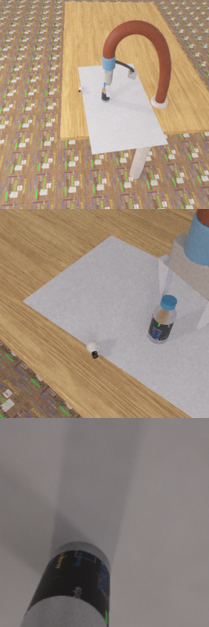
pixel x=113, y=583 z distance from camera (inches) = 9.3
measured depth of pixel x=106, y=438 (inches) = 7.9
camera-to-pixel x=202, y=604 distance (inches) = 9.4
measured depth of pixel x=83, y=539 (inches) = 8.9
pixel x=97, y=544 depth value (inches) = 8.9
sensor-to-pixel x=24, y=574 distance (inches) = 9.3
